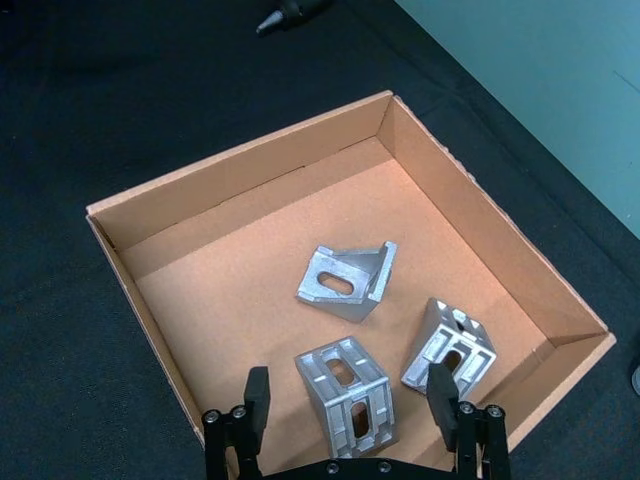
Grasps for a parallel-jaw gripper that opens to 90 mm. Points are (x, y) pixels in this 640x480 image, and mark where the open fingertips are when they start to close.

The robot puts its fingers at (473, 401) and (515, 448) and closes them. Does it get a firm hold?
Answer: Yes

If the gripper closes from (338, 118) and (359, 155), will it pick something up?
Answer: Yes

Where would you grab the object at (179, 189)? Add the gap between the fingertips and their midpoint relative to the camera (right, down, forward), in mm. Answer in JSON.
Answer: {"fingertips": [[466, 390], [527, 453]], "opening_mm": 41, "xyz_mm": [93, 95, 205]}

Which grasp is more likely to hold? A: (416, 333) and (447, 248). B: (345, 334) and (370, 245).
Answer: B

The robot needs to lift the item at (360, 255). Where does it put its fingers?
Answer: [[327, 330], [377, 245]]

